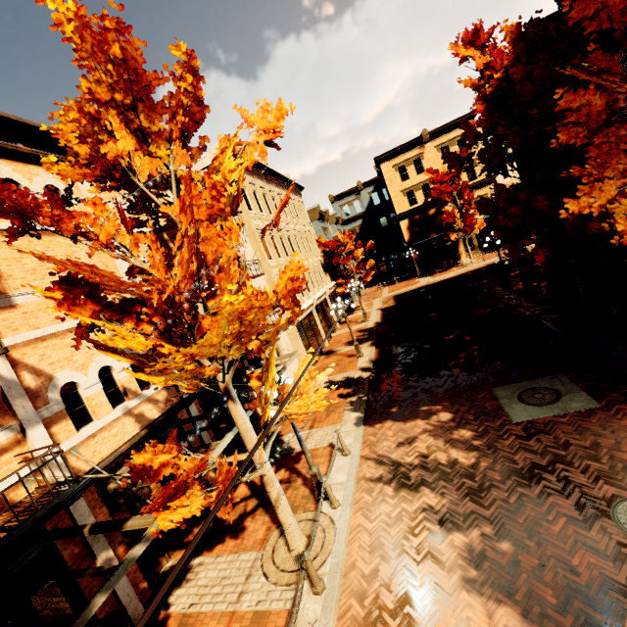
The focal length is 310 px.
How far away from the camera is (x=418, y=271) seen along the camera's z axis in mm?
37156

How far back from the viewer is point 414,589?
5578 millimetres

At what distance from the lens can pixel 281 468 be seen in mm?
10469

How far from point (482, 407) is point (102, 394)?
35.5 feet

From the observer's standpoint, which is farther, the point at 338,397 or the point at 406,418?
the point at 338,397

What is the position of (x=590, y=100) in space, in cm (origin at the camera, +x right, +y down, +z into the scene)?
(474, -365, 537)

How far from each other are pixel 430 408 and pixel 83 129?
11.5 m

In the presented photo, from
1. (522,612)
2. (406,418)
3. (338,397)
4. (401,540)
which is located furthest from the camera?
(338,397)

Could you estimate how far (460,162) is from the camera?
42.2ft

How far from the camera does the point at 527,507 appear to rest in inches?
245

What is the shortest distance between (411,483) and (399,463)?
86 cm

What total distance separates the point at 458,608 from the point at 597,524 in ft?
9.34

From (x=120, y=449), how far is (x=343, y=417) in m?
7.42

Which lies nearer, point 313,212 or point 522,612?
point 522,612

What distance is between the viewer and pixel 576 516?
5.72 meters

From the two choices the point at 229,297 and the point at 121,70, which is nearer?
the point at 229,297

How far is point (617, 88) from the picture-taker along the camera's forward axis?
5.37 metres

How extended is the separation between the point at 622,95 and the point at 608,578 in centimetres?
762

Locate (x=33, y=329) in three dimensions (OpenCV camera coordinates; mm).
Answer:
(-6249, 361, 7004)

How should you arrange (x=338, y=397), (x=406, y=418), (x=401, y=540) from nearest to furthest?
(x=401, y=540) → (x=406, y=418) → (x=338, y=397)

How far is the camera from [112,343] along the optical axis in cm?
439

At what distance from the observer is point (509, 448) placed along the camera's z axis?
25.6ft

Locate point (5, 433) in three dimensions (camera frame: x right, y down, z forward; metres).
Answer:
(-5.90, 2.30, 6.00)
